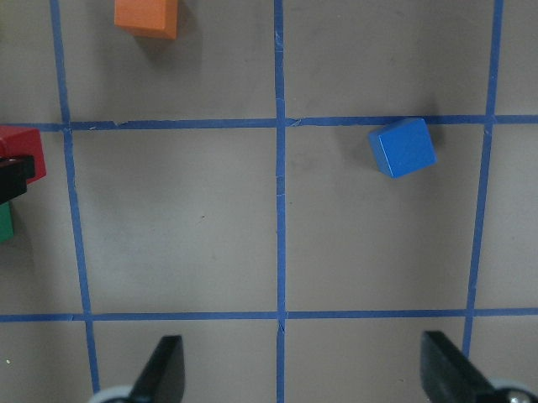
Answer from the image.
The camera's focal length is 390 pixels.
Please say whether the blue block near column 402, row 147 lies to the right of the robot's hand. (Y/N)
Y

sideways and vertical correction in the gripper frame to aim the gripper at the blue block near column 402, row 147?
right by 119 millimeters / up by 89 millimeters

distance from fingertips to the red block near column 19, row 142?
around 306 millimeters

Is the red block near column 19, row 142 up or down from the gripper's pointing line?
up

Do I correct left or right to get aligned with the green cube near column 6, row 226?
left

